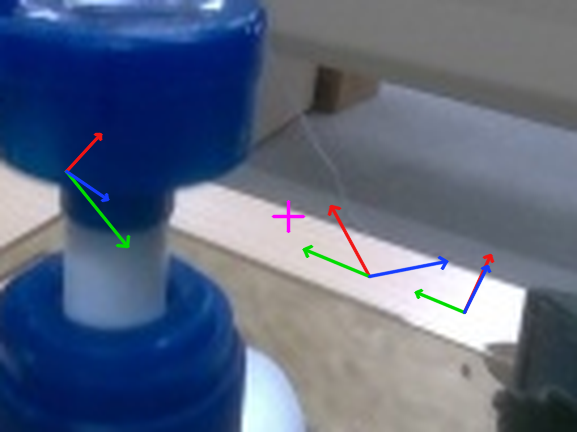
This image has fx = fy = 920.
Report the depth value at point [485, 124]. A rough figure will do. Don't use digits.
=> Two hundred fifty-two centimetres.
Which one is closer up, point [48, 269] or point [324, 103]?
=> Point [48, 269].
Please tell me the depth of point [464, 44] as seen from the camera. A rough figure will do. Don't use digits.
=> One hundred seventy-one centimetres.
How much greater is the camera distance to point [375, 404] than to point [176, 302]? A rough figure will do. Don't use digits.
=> Thirty-one centimetres.
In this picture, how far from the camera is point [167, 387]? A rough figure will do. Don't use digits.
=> Eleven centimetres.
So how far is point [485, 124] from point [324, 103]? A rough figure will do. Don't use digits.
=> Forty-two centimetres.
